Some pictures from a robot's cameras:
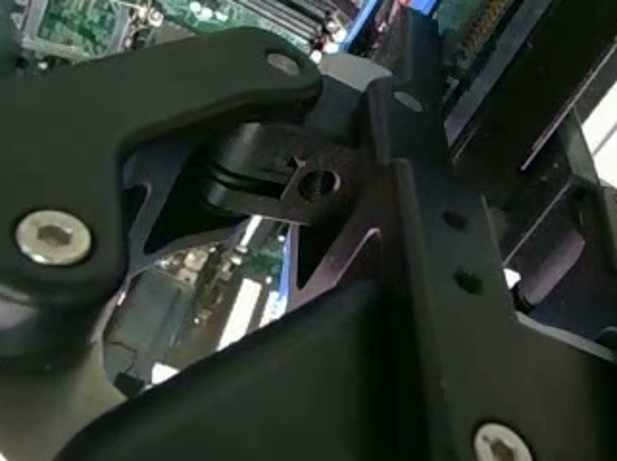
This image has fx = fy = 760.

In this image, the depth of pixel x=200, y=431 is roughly 0.07 metres.
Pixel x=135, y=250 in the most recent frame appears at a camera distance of 0.10 metres.
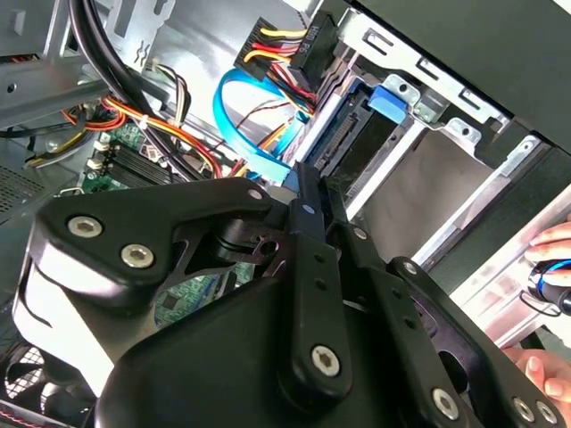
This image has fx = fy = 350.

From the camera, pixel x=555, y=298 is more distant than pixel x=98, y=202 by 0.27 metres.
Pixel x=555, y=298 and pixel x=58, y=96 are 0.46 metres apart.
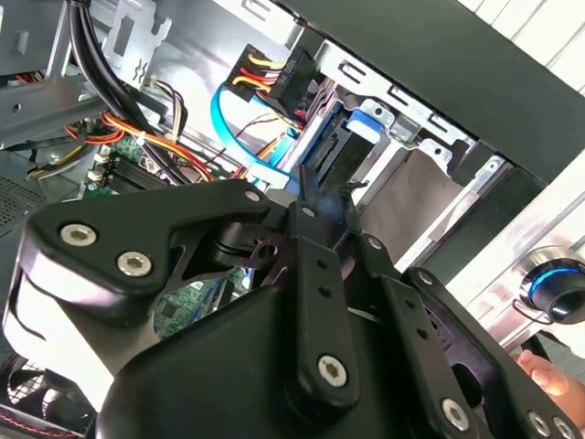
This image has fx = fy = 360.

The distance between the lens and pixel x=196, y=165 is 0.27 metres.
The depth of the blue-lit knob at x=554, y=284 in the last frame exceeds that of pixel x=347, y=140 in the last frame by 0.17 metres.
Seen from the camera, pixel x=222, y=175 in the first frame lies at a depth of 0.11 metres.
